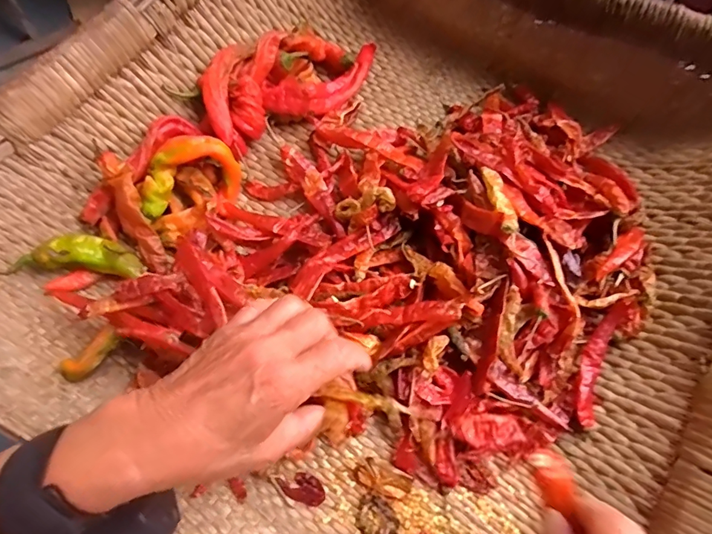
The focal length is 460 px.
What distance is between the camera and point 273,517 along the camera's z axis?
33.0 cm

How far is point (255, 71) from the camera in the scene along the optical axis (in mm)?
437

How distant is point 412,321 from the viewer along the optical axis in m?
0.342

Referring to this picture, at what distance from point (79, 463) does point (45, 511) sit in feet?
0.077

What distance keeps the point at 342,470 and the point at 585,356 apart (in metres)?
0.210

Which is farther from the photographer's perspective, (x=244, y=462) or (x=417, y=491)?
(x=417, y=491)

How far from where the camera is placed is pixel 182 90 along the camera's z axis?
1.466 feet

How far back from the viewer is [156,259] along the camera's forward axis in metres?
0.391

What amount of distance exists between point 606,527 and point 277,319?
0.663 ft

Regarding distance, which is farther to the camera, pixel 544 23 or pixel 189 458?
pixel 544 23

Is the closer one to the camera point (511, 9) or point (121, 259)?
point (121, 259)

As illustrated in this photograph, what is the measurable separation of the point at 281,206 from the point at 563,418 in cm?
30.4

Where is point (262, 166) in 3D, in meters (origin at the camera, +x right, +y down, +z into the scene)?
(-0.094, -0.101, 0.462)

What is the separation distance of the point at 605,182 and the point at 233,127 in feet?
1.121

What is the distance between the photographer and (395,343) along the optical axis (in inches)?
13.36

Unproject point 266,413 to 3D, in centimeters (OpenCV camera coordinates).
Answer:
(-4.7, 7.7, 24.3)

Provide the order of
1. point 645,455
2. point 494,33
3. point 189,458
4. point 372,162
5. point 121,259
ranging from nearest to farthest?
1. point 189,458
2. point 645,455
3. point 121,259
4. point 372,162
5. point 494,33

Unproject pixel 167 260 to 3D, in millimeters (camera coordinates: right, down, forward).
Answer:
(-162, -5, 396)

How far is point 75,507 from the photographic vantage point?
0.730 feet

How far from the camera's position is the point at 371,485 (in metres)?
0.341

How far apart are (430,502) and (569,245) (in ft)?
0.749

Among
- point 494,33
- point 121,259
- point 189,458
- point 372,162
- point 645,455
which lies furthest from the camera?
point 494,33

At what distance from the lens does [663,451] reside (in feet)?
1.055
